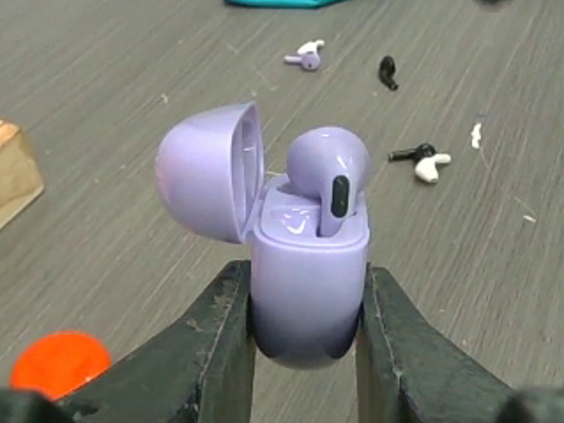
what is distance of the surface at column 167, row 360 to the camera About 9.2 cm.
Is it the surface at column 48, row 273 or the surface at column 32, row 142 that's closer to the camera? The surface at column 48, row 273.
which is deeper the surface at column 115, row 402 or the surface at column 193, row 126 The surface at column 193, row 126.
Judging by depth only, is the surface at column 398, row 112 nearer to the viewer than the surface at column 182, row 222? Nope.
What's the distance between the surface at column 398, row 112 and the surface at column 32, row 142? About 27.8 cm.
